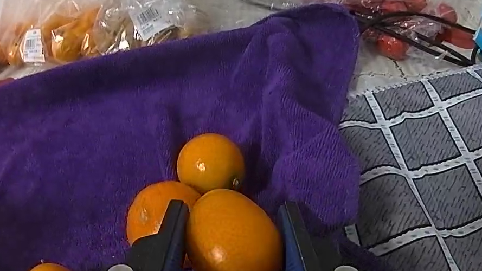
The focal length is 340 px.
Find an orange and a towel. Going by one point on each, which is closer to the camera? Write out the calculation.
Orange: at (233, 245), depth ≈ 9.6 cm
Towel: at (56, 149), depth ≈ 22.1 cm
Depths: 9.6 < 22.1
Closer to the camera: orange
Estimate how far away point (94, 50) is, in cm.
30.4
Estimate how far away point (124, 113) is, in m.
0.234
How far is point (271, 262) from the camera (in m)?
0.097
